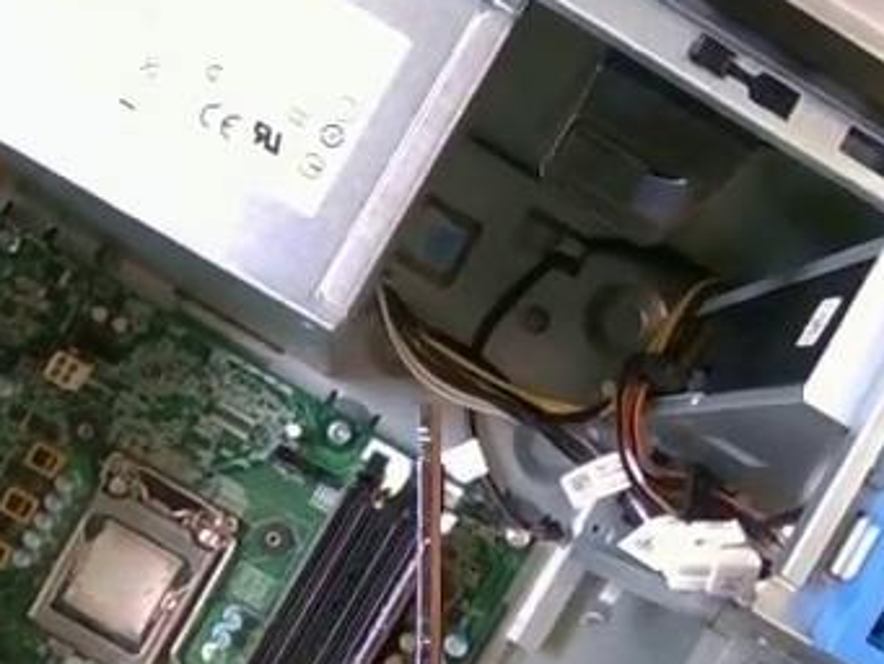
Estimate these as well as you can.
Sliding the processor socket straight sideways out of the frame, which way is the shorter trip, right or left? left
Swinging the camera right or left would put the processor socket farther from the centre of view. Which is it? right
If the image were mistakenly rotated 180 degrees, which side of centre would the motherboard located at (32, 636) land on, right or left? right
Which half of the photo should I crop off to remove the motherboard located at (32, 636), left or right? left
